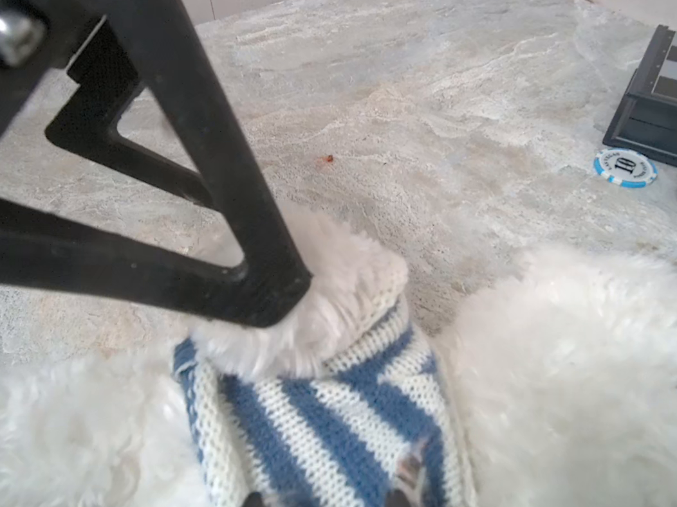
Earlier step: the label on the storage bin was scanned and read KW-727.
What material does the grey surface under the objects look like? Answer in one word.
Stone
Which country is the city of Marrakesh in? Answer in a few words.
Morocco
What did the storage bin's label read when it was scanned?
KW-727
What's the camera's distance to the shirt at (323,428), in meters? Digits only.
0.107
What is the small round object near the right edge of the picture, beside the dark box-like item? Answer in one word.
Chip
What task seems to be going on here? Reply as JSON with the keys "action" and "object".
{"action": "grasping", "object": "plush toy"}
